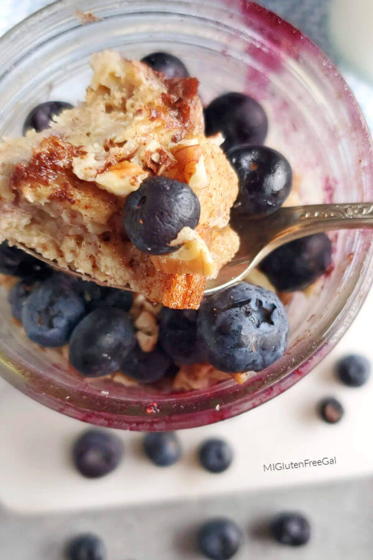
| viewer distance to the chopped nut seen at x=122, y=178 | 12 cm |
